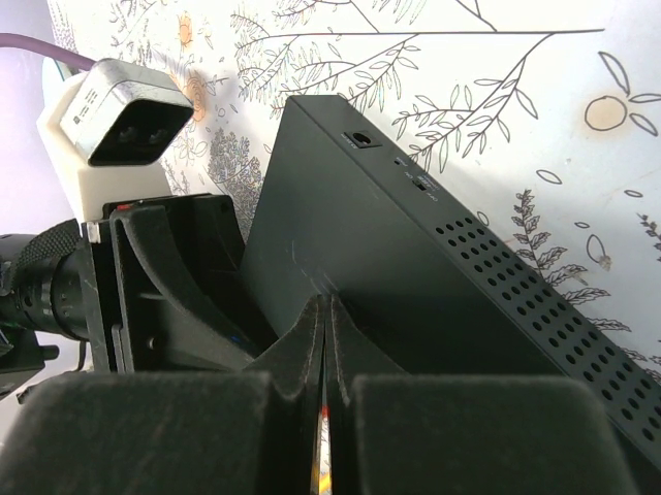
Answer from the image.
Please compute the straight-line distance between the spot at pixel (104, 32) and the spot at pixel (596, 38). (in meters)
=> 0.397 m
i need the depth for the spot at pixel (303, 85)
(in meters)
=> 0.172 m
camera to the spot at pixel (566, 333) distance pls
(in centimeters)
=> 10.0 cm
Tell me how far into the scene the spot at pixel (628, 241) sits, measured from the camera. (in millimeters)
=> 97 mm
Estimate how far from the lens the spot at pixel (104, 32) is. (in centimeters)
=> 35.4 cm
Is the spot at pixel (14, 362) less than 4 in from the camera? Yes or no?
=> no
